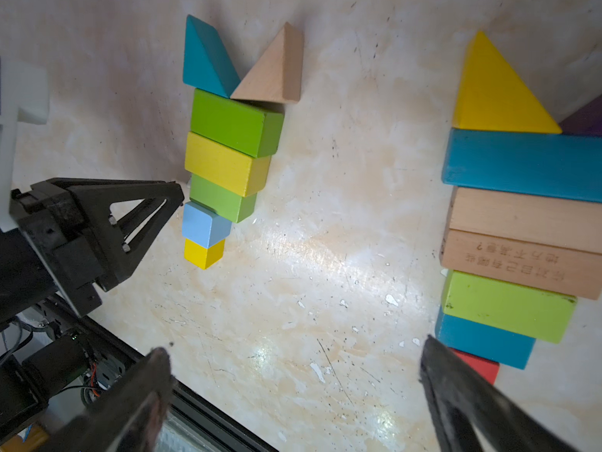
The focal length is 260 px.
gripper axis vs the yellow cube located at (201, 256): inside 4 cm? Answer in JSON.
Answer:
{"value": false}
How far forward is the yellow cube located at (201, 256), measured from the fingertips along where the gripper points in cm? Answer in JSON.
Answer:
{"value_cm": 12.5}
